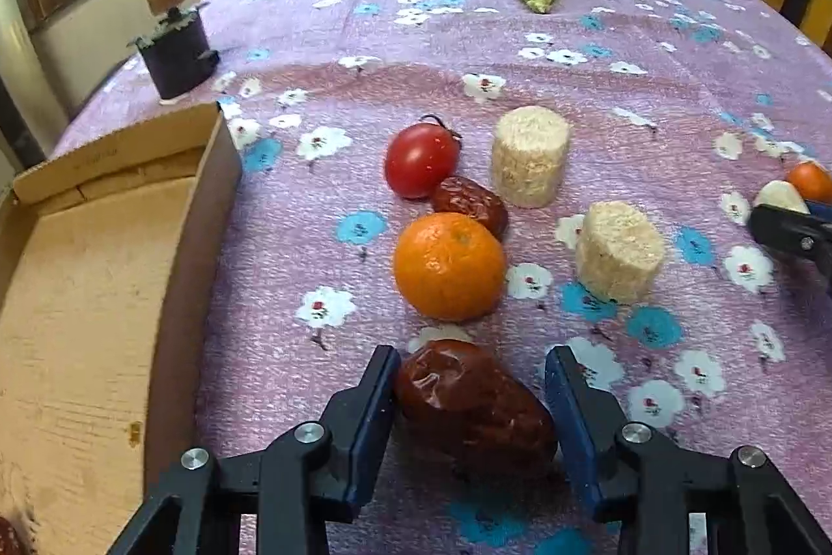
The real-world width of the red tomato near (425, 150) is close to 3.3 centimeters.
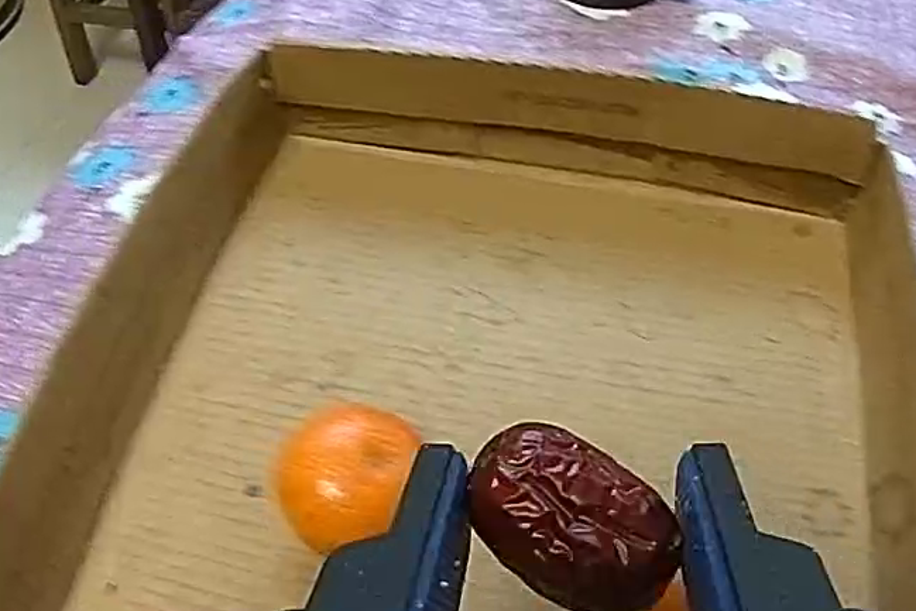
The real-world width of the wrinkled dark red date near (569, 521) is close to 2.0 centimeters.
